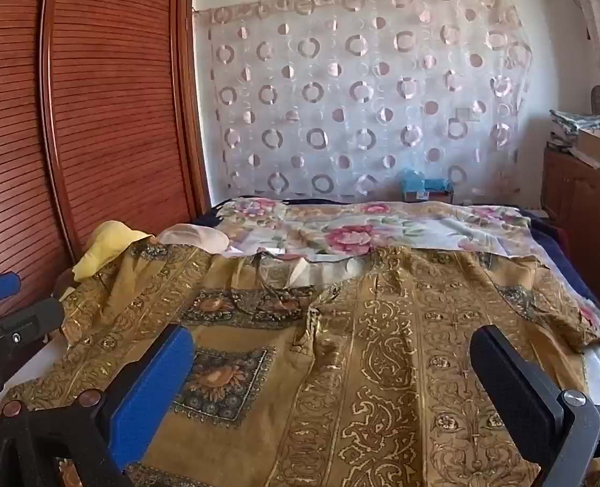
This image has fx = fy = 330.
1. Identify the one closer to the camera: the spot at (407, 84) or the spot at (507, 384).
the spot at (507, 384)
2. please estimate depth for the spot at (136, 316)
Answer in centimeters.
~37.5 centimetres
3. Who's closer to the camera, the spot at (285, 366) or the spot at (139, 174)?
the spot at (285, 366)
